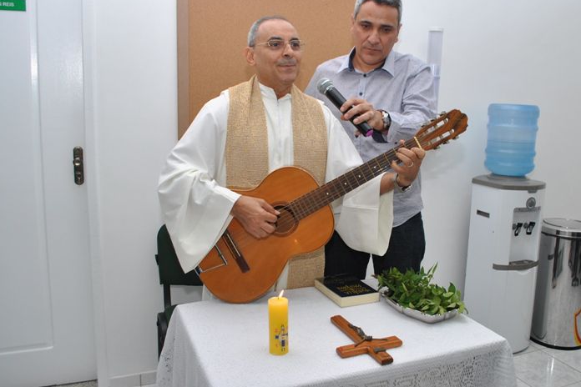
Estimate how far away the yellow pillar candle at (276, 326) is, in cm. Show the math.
Opposite edges: (281, 290), (281, 355)
Physical size ≈ 17.6 cm
Size in the image = 355 − 290 = 65 px
Focal length ≈ 490 px
Distance = focal length × physical size ÷ size in the image = 490 × 17.6 ÷ 65 = 132.7 cm
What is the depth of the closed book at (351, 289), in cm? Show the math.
Opposite edges: (314, 282), (379, 298)
Physical size ≈ 23.9 cm
Size in the image = √((379 − 314)² + (298 − 282)²) = 67 px
Distance = focal length × physical size ÷ size in the image = 490 × 23.9 ÷ 67 = 174.8 cm
